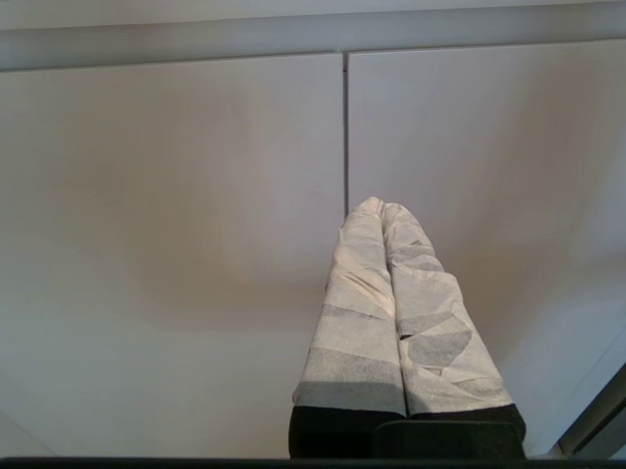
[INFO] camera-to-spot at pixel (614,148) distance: 16.5 inches
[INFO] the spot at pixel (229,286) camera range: 19.7 inches
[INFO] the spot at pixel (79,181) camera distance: 15.4 inches
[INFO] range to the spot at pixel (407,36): 13.4 inches
